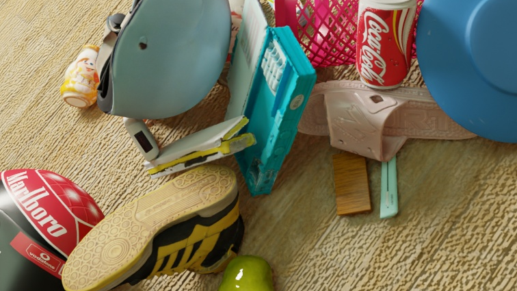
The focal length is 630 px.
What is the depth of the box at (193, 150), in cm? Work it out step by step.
Opposite edges: (147, 173), (252, 133)
Physical size parallel to the image plane ~ 15.1 cm
Size in pixels = sqrt((252 - 147)**2 + (173 - 133)**2) = 112 px
Distance from the camera = focal length * physical size / size in pixels = 630 * 15.1 / 112 = 84.9 cm
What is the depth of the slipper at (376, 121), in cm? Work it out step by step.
Opposite edges: (301, 117), (475, 136)
Physical size parallel to the image plane ~ 21.2 cm
Size in pixels = sqrt((475 - 301)**2 + (136 - 117)**2) = 175 px
Distance from the camera = focal length * physical size / size in pixels = 630 * 21.2 / 175 = 76.3 cm
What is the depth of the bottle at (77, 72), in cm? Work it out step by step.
Opposite edges: (85, 44), (77, 107)
Physical size parallel to the image plane ~ 11.0 cm
Size in pixels = sqrt((85 - 77)**2 + (107 - 44)**2) = 64 px
Distance from the camera = focal length * physical size / size in pixels = 630 * 11.0 / 64 = 108.3 cm
